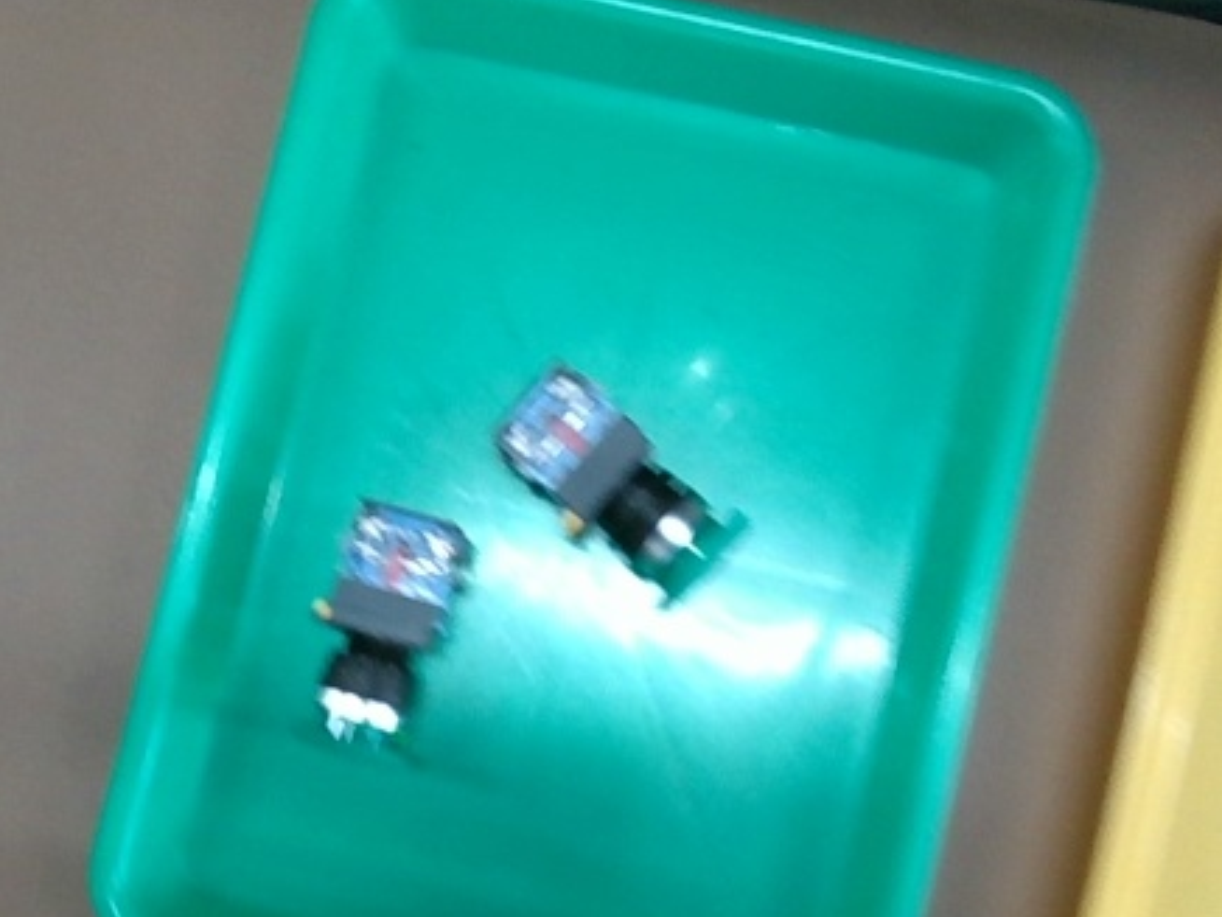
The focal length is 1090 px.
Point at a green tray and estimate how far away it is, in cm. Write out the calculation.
Pixel: (475, 189)
Opposite edges: (205, 423), (992, 629)
Size in pixels = sqrt((992 - 205)**2 + (629 - 423)**2) = 814 px
True size ~ 25.2 cm
Depth = focal length * true size / size in pixels = 1090 * 25.2 / 814 = 33.7 cm
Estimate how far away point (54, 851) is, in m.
0.364
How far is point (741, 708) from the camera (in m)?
0.355
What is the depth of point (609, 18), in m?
0.341
